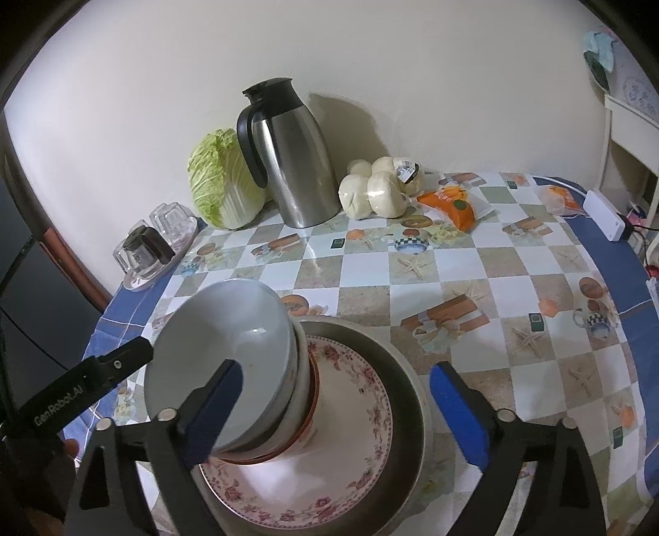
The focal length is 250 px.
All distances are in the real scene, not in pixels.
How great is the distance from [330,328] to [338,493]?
151 millimetres

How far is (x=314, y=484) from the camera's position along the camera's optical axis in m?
0.161

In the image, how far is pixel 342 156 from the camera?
486 millimetres

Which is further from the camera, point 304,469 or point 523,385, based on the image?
point 523,385

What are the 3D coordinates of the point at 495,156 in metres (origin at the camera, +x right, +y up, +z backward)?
(0.352, 0.293, -0.414)

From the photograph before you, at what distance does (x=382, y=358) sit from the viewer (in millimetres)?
208

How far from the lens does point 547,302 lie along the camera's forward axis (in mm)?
240

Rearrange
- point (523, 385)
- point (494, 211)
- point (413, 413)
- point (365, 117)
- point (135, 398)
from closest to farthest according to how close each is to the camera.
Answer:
point (413, 413), point (523, 385), point (135, 398), point (494, 211), point (365, 117)

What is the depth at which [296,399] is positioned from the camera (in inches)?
5.22

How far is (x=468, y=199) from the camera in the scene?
1.136ft

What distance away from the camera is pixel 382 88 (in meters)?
0.362

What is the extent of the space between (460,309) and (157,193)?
0.807 meters

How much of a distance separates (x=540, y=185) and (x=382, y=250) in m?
0.413

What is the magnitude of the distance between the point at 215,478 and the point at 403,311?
270mm

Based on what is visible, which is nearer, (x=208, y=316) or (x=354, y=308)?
(x=208, y=316)

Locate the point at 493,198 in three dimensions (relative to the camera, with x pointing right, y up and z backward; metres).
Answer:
(0.306, 0.176, -0.393)

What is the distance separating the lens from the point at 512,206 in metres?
0.367

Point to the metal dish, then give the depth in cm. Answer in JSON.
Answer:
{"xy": [412, 396], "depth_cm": 17.6}

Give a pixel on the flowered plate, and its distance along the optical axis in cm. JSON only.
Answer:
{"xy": [354, 453], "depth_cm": 17.4}
